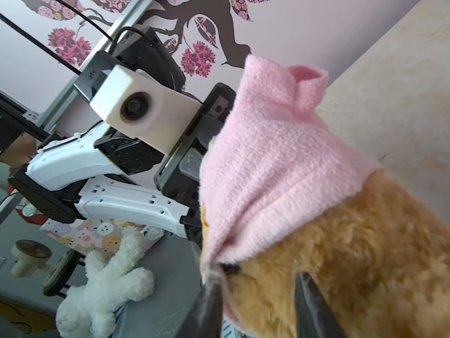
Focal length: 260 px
After a 2.4 inches push forward along its pointing axis, is the end effector still shy of the teddy bear at pixel (271,175)?
A) Yes B) No
B)
Could you tell me the side and height adjustment to line the gripper up with the teddy bear at pixel (271,175)?
A) right 0.3 inches, up 1.0 inches B) right 0.3 inches, down 1.0 inches
A)
